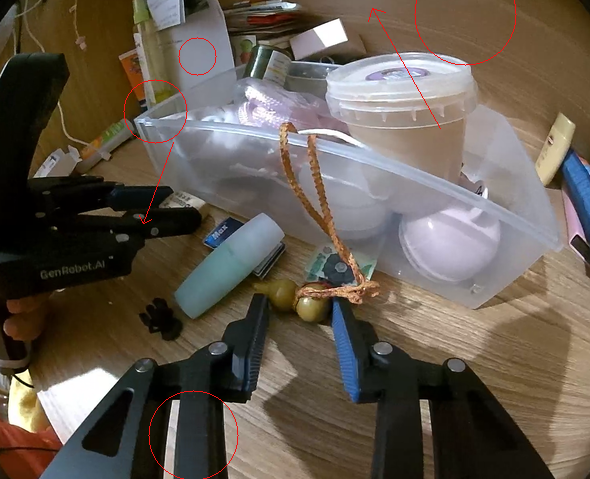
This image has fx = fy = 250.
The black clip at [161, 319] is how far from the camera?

115 millimeters

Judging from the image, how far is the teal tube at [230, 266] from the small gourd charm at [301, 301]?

42 millimeters

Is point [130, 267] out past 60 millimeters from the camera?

yes

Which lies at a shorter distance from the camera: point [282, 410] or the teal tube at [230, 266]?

point [282, 410]

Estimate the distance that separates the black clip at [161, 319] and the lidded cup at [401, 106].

147 millimeters

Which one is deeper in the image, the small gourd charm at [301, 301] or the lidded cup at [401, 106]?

the small gourd charm

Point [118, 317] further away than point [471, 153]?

no

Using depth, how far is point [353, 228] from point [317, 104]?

92 millimeters

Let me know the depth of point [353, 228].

122 millimeters

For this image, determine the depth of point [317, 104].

150 millimeters

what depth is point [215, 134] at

114 millimeters

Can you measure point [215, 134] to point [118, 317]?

130 millimeters

